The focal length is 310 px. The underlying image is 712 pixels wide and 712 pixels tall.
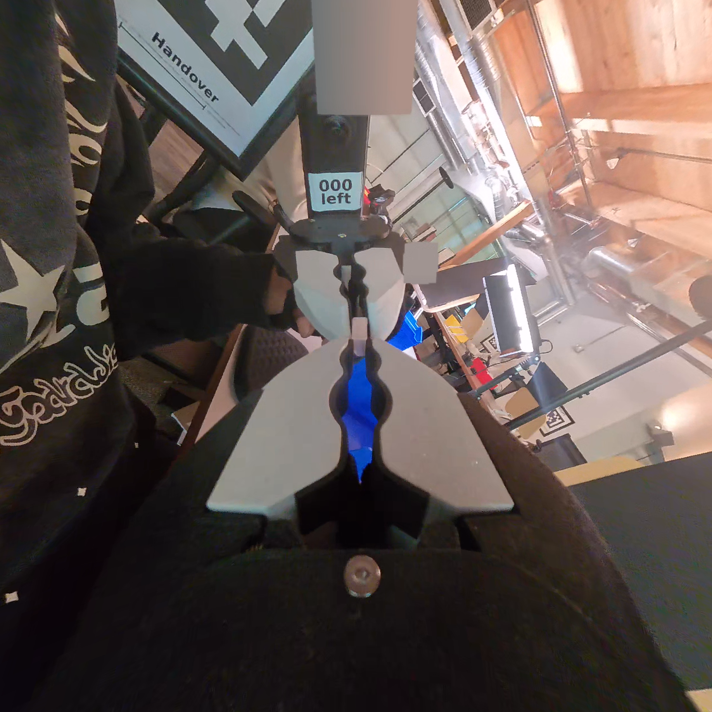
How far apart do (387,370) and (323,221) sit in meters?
0.18

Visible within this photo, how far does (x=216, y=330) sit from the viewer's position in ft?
1.15

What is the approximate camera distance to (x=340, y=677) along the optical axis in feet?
0.13

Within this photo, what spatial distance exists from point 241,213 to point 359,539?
974 millimetres

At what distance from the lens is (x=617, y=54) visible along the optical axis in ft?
10.05

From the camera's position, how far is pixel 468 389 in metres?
2.60

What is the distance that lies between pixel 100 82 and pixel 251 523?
317 mm

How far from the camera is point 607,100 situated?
129.60 inches

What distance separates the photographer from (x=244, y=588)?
1.89 inches

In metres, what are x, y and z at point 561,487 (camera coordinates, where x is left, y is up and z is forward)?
(-0.045, -0.029, 0.067)

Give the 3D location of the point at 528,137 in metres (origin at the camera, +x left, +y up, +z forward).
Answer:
(-2.313, 2.911, 4.171)

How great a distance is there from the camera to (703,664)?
15.76 inches

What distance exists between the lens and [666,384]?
4.13 m

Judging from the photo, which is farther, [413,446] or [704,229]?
[704,229]

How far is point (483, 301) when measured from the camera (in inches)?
120.10

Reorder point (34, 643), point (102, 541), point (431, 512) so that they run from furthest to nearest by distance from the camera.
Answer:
point (102, 541), point (34, 643), point (431, 512)

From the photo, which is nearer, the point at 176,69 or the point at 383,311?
the point at 383,311

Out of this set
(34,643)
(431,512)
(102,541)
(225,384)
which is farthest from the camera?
(225,384)

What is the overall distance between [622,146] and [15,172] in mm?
5395

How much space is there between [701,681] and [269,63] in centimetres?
99.2

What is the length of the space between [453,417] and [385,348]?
1.61 inches

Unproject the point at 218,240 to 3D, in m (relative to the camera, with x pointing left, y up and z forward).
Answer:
(0.436, 0.368, 1.008)

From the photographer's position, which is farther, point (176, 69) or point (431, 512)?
point (176, 69)
